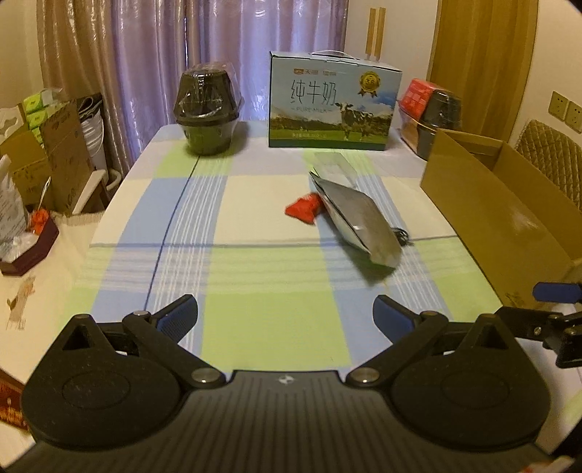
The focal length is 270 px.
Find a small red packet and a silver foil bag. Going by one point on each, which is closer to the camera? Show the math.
Small red packet: at (303, 207), depth ≈ 39.1 cm
Silver foil bag: at (358, 218), depth ≈ 32.6 cm
Comparison: 32.6 < 39.1
Answer: silver foil bag
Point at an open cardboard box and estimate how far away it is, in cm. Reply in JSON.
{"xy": [502, 204], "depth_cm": 28.3}
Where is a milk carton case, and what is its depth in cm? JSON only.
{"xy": [333, 109], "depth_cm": 51.4}
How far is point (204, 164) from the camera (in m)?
0.50
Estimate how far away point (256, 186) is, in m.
0.45
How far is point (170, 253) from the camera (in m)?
0.34
